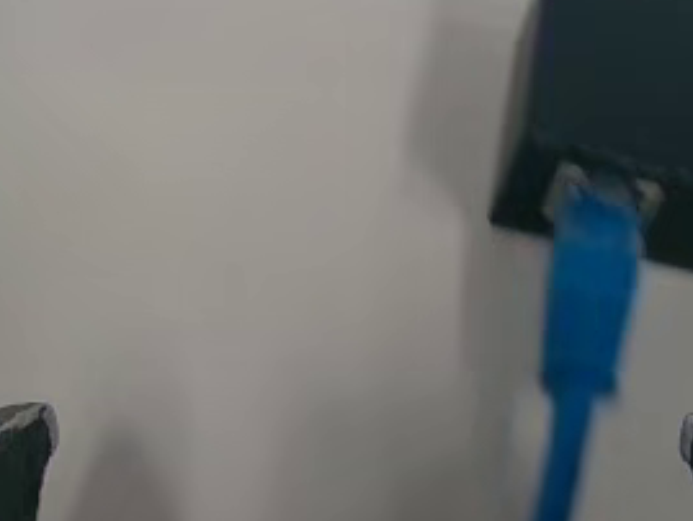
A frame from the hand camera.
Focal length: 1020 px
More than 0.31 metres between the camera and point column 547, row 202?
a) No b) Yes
a
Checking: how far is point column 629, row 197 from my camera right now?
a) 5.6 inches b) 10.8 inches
a
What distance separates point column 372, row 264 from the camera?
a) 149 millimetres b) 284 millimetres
a
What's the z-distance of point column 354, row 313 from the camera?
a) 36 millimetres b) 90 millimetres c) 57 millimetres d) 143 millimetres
d
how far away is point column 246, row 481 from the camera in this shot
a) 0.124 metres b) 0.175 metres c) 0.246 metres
a
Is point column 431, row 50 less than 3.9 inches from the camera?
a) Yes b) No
b
